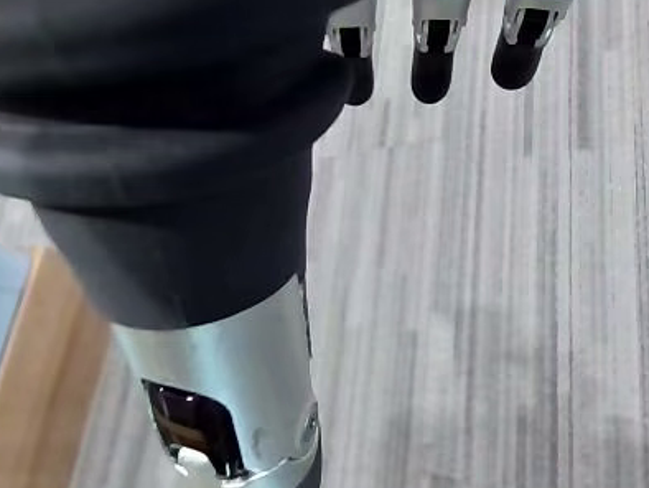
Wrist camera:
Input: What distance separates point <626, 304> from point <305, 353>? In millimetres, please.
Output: 594 mm
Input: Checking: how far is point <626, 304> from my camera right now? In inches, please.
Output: 22.0 in
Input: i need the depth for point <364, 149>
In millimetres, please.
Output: 853 mm
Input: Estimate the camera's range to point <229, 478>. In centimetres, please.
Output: 8.4 cm
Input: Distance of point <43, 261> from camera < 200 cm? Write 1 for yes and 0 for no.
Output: 1
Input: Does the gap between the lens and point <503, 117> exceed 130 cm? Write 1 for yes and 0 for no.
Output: 0
